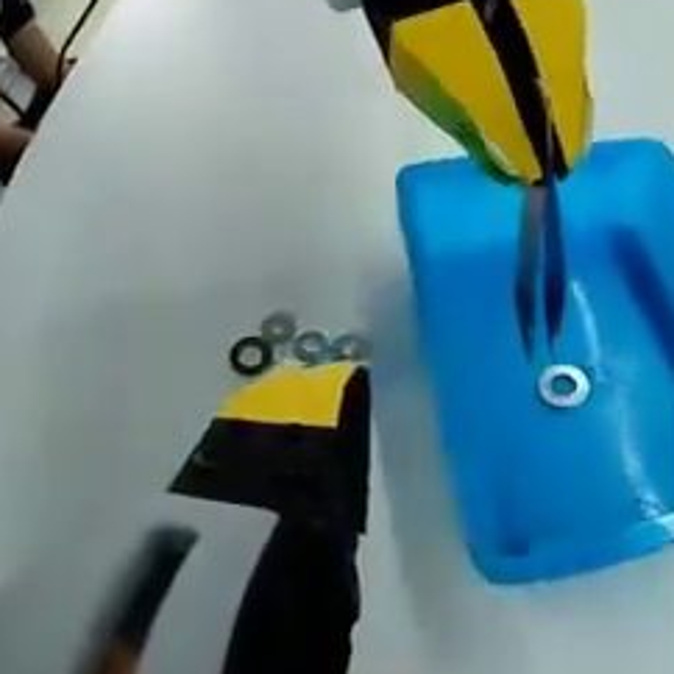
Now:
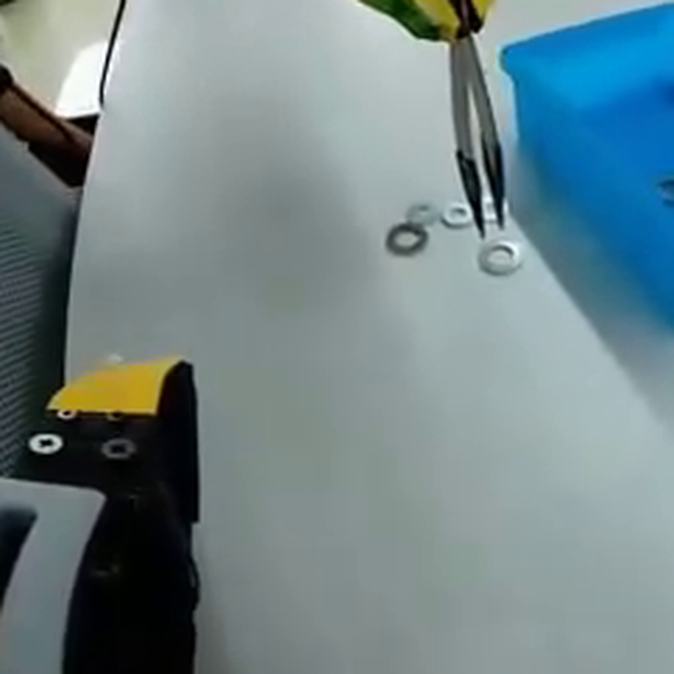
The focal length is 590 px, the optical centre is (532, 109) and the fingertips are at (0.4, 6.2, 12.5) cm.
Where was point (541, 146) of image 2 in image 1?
[421, 291]
